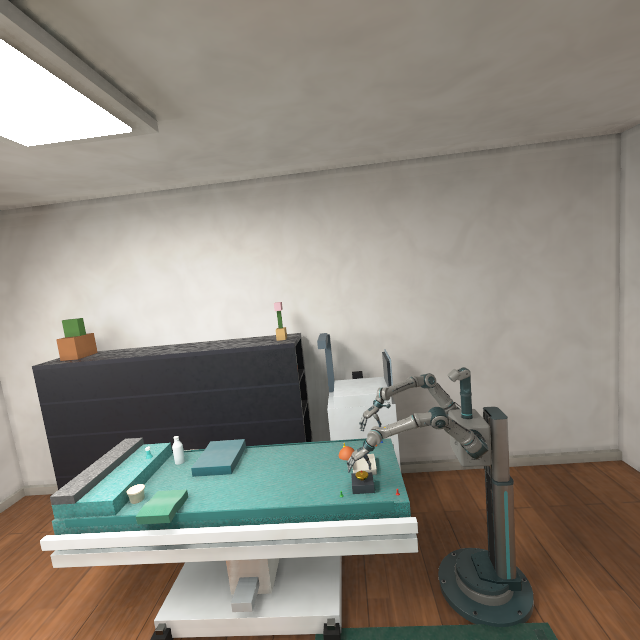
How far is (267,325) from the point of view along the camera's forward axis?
11.340 ft

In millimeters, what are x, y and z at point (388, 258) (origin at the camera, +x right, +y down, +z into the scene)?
(644, -578, 3298)

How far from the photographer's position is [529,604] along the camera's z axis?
2.035m

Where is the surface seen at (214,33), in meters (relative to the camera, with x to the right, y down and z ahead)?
(-0.400, -1.087, 1.331)

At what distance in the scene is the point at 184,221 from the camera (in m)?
3.368

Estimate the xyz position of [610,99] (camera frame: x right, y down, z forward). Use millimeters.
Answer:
(1915, -1454, 2314)

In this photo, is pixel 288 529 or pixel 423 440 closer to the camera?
pixel 288 529

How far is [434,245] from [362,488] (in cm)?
225.9

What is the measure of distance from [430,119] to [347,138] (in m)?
0.570

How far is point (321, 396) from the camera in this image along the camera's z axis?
352.1 cm

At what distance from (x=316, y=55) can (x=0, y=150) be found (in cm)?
202.9

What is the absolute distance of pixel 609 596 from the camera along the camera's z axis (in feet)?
6.825

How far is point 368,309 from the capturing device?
3374 mm

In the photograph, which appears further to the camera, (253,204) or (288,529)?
(253,204)

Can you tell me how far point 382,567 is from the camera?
2.444 metres

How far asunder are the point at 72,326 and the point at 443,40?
353.0cm

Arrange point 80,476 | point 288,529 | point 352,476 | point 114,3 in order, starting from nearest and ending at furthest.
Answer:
point 114,3
point 288,529
point 352,476
point 80,476

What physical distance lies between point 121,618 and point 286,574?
1.091 metres

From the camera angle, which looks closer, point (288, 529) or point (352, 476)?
point (288, 529)

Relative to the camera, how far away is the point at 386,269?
3312 millimetres

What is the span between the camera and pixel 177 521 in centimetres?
188.9

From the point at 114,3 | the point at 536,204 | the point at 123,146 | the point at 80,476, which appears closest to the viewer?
the point at 114,3

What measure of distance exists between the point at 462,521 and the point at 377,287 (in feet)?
6.808
